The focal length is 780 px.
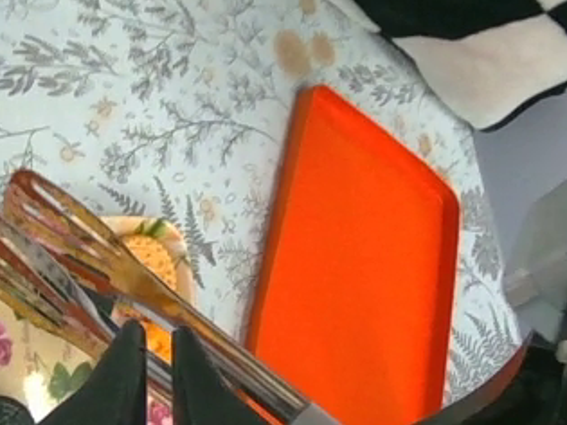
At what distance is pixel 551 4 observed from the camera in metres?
0.59

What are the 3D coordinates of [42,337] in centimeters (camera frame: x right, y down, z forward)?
(-12.8, 6.6, 39.5)

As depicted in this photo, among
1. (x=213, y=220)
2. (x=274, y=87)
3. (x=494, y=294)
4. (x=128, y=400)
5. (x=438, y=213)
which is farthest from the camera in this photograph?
(x=494, y=294)

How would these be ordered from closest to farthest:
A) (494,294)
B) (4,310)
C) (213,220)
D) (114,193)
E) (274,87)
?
(4,310) < (114,193) < (213,220) < (274,87) < (494,294)

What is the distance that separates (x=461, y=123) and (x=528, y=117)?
0.09 metres

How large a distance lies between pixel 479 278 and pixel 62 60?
0.46 meters

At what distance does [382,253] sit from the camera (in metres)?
0.64

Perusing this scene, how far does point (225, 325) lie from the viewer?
501 mm

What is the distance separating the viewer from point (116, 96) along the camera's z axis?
0.47 metres

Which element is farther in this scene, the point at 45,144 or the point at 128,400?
the point at 45,144

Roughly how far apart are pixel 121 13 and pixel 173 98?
2.49 inches

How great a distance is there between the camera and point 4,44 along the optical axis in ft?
1.38

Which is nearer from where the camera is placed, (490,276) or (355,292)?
(355,292)

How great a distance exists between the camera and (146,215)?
472mm

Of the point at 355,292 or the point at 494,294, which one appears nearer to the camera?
the point at 355,292

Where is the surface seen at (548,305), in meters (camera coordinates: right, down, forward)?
(0.056, 0.020, 0.176)

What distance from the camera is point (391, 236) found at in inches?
25.63

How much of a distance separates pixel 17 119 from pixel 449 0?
1.078 ft

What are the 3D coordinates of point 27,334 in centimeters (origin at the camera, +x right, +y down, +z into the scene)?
(-13.4, 6.4, 39.0)

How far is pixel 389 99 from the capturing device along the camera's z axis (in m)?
0.70

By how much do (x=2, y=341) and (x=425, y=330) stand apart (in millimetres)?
385

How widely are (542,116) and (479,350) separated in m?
0.25

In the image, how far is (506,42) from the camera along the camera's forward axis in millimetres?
637
